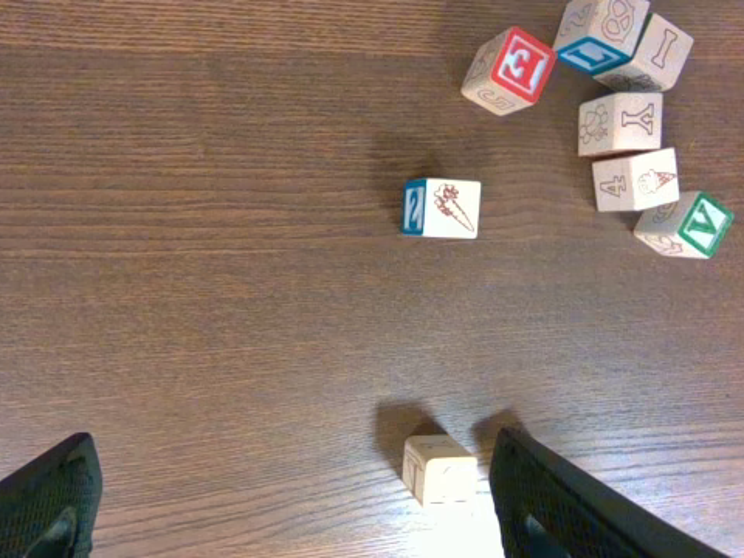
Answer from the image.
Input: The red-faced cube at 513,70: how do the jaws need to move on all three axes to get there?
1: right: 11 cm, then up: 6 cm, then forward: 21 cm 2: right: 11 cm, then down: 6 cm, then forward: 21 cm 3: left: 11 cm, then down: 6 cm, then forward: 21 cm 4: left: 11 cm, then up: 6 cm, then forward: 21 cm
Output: 1
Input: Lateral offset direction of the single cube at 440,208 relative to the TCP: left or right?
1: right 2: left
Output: 1
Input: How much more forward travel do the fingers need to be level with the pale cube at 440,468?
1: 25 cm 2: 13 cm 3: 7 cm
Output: 2
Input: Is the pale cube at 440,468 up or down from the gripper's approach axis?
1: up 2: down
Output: 2
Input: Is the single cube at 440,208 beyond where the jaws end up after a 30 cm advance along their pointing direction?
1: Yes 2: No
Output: 2
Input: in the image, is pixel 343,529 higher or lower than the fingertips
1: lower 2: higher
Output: 1
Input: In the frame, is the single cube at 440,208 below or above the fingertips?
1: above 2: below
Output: 1
